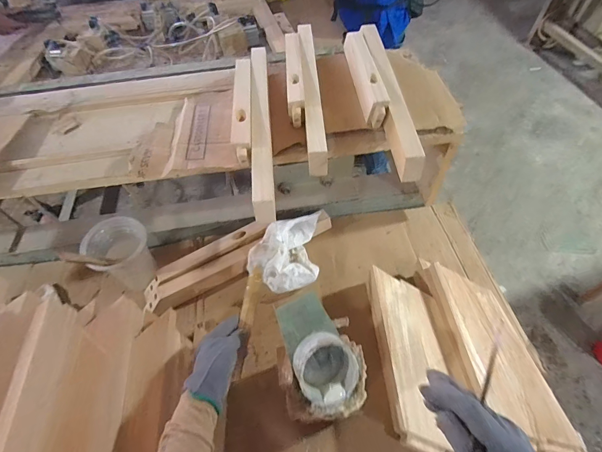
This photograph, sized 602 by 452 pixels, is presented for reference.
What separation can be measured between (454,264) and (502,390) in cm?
28.4

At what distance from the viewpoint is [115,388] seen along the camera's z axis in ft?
1.49

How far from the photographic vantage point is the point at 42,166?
63.0 cm

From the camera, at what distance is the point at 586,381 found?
1.30 meters

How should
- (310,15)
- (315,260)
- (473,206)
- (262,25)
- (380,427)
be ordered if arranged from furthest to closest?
(473,206) > (310,15) > (262,25) > (315,260) > (380,427)

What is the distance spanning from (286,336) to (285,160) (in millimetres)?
315

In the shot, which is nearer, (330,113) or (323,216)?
(330,113)

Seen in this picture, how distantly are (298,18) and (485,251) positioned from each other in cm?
142.6

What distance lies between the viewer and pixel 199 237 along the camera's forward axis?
2.617ft

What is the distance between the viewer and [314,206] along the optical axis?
2.637 ft

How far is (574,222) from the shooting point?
1.69 meters

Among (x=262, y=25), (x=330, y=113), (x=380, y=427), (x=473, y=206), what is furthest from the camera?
(x=473, y=206)

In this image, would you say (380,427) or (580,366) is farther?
(580,366)

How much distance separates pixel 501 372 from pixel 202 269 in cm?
57.9

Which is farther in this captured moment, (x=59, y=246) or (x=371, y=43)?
(x=59, y=246)

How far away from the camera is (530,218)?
1695 mm

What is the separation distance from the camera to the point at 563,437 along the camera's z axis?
1.675 feet

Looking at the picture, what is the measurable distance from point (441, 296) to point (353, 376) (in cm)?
26.9

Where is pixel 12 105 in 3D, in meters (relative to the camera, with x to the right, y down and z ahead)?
(-0.645, -0.269, 0.741)

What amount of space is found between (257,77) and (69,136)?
0.41 m

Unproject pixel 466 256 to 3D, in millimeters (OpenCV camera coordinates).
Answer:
(370, 69, 741)

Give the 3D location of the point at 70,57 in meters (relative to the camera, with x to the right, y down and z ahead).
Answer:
(-0.780, -0.572, 1.121)

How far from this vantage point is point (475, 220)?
1.70m
